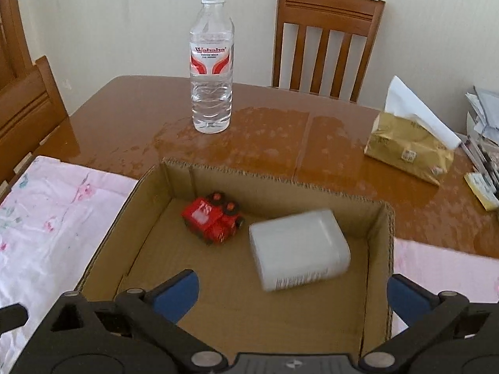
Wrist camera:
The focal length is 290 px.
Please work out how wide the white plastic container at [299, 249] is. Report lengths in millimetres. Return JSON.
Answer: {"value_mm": 85}
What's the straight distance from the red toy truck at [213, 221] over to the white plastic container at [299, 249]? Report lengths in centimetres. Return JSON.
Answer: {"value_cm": 9.0}
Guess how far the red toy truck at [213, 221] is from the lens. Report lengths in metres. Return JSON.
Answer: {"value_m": 0.281}
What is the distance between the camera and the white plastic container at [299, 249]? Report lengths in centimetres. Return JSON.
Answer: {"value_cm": 25.8}
